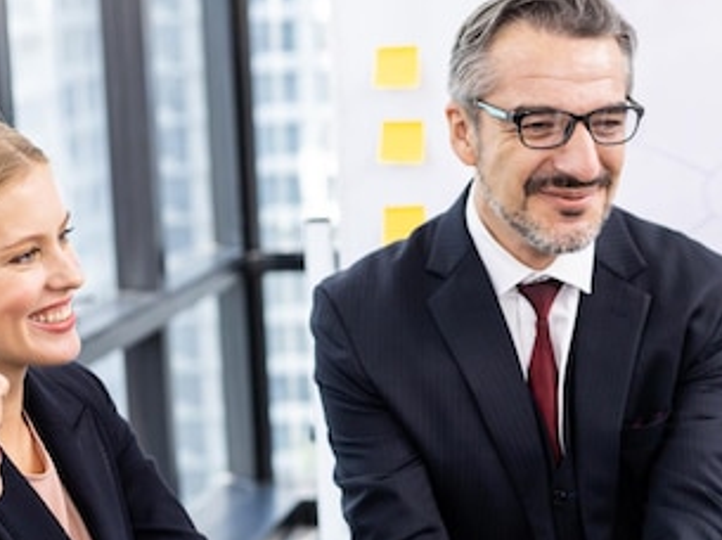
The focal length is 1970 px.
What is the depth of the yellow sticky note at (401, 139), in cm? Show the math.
Edges: (378, 142), (425, 142)
True span ≈ 9.7 cm
Span in pixels = 425 − 378 = 47 px
Depth = focal length × true span ÷ span in pixels = 1970 × 9.7 ÷ 47 = 406.6 cm
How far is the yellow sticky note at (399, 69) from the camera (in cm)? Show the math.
Edges: (373, 67), (420, 66)
True span ≈ 9.6 cm
Span in pixels = √((420 − 373)² + (67 − 66)²) = 47 px
Depth = focal length × true span ÷ span in pixels = 1970 × 9.6 ÷ 47 = 402.4 cm
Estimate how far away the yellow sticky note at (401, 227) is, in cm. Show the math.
Edges: (382, 218), (427, 218)
True span ≈ 9.4 cm
Span in pixels = 427 − 382 = 45 px
Depth = focal length × true span ÷ span in pixels = 1970 × 9.4 ÷ 45 = 411.5 cm
